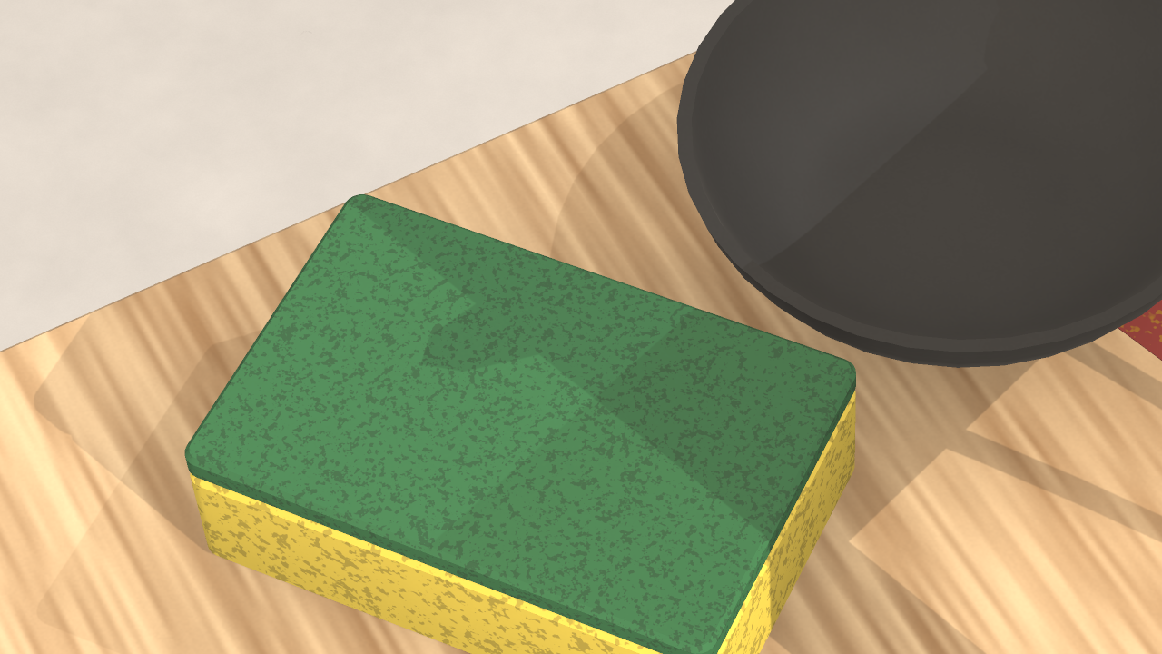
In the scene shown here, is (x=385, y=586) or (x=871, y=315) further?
(x=871, y=315)

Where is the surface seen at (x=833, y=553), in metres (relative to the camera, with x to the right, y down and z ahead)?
(0.049, 0.044, 0.670)

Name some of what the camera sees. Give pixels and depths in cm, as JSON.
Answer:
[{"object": "bowl", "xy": [935, 168], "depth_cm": 72.2}]

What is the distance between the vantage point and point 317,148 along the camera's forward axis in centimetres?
188.3

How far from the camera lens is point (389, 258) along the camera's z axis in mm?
677

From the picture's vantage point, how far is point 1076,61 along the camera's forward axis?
727mm

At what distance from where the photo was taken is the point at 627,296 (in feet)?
2.193

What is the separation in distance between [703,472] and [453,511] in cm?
4.7

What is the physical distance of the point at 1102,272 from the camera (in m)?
0.700

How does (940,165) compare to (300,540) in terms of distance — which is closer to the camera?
(300,540)

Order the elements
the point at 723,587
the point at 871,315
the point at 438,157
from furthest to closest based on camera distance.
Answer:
the point at 438,157 → the point at 871,315 → the point at 723,587

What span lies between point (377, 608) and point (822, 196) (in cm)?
13.3

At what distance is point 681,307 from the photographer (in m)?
0.666

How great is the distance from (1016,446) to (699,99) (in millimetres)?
96

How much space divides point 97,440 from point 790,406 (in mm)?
144

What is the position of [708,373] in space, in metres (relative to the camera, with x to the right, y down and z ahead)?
(0.024, 0.009, 0.656)

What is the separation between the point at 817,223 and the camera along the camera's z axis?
2.344ft

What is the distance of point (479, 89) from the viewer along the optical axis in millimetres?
1903
